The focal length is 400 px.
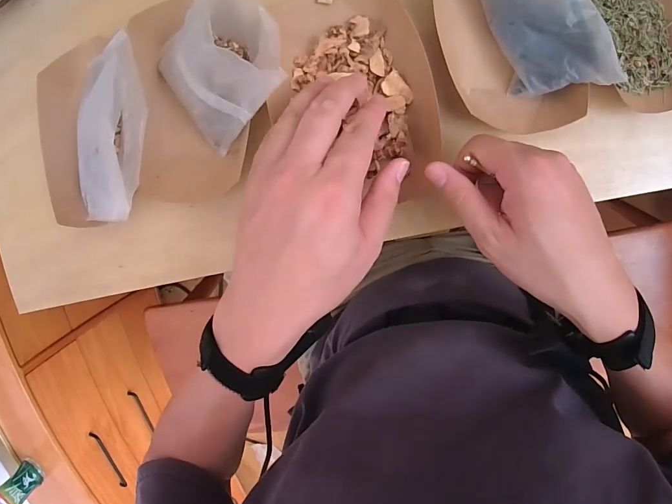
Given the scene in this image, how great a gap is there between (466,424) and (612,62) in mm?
273

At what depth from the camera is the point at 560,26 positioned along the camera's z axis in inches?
8.64

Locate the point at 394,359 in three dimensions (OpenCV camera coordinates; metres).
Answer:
(0.044, 0.082, 0.295)

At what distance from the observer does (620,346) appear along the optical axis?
0.209m

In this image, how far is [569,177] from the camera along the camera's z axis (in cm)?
20.5

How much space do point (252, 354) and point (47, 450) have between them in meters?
0.791

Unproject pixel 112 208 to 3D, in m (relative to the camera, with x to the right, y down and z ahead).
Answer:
(-0.181, -0.035, 0.284)

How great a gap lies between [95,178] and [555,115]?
0.378m

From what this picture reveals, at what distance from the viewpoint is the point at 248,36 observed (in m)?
0.262

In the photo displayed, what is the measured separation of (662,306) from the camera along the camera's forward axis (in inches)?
22.51

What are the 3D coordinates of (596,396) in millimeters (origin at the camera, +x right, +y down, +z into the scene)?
(236, 133, 289)

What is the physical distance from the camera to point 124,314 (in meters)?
0.968

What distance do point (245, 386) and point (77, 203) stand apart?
0.240 m

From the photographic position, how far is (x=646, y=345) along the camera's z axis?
0.197 m

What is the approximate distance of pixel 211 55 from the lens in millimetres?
222

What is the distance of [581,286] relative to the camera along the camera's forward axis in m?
0.201
